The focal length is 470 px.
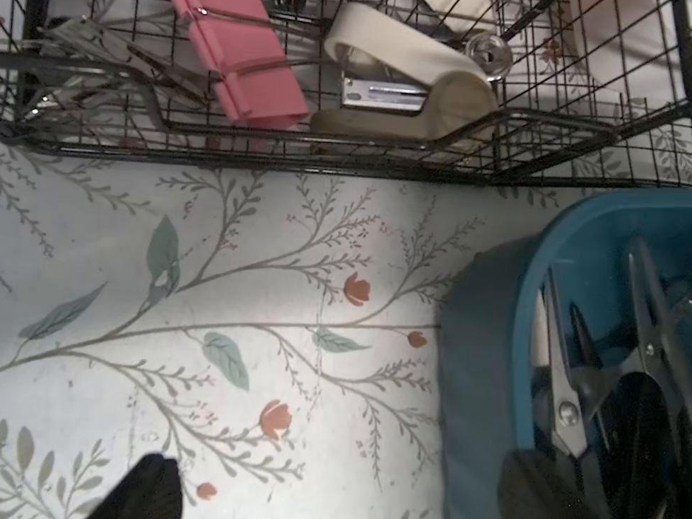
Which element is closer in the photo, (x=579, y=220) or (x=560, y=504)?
(x=560, y=504)

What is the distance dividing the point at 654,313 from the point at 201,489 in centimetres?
18.5

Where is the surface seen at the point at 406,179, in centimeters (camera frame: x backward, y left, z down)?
(-19.8, -2.5, -3.2)

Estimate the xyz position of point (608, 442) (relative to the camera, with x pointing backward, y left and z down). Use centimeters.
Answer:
(-19.7, -10.2, 6.6)

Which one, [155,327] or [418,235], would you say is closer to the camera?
[155,327]

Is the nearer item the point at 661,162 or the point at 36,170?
the point at 36,170

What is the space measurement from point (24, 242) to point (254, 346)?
0.272 ft

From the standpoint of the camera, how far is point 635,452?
0.19 meters

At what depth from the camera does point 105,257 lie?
161 millimetres

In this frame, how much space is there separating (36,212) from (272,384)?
97mm

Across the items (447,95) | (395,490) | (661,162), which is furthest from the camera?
(661,162)

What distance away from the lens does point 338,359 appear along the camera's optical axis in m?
0.18

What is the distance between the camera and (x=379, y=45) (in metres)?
0.16

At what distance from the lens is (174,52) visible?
0.17 meters

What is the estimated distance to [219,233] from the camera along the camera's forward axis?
0.17 metres

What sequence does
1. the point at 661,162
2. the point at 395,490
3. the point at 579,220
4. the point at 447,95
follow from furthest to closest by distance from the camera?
the point at 661,162 → the point at 395,490 → the point at 447,95 → the point at 579,220

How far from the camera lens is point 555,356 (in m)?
0.19

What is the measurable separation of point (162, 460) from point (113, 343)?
81 millimetres

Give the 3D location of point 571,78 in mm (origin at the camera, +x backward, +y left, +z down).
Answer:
(-224, -108, -82)

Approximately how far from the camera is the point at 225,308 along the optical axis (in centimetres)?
17.2

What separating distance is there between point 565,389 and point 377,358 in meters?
0.07

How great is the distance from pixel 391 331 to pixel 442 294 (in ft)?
0.09

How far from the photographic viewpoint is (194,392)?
0.550 ft
